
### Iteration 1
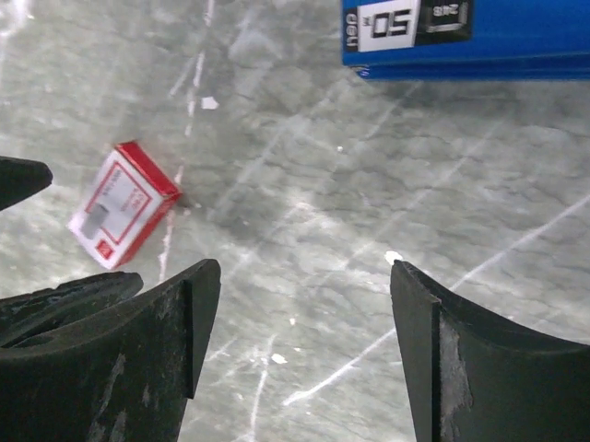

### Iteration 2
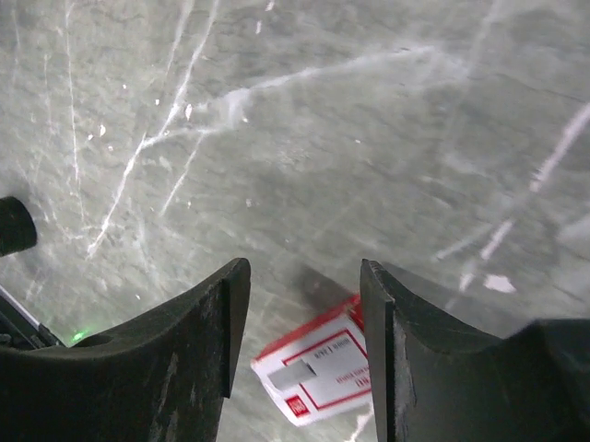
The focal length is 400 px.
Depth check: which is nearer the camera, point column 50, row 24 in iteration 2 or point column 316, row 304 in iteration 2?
point column 316, row 304 in iteration 2
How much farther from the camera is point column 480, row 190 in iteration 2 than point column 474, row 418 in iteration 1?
5.6 cm

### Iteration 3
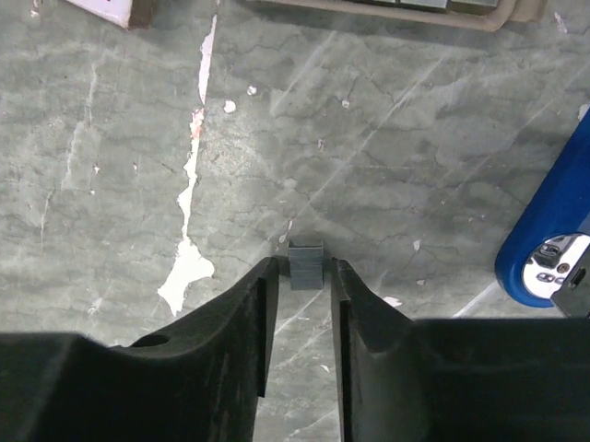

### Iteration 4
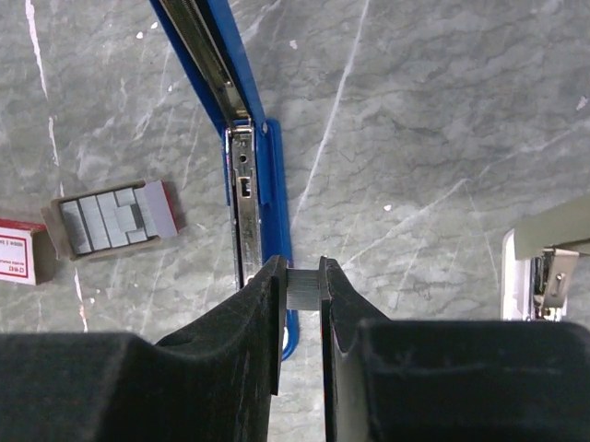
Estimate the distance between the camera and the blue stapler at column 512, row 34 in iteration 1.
9.8 cm
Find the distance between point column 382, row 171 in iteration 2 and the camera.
14.1 cm
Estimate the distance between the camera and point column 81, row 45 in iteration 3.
12.0 cm
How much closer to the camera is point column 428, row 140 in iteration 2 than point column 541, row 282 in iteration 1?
2.8 cm
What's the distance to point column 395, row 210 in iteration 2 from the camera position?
14.3 cm
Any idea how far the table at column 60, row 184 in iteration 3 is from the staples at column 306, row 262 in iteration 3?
9.1 cm
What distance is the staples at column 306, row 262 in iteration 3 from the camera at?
15.1 cm
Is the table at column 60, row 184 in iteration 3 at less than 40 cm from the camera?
yes
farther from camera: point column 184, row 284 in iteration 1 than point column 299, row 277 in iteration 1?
no
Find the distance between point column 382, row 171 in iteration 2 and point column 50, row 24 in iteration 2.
19.6 cm
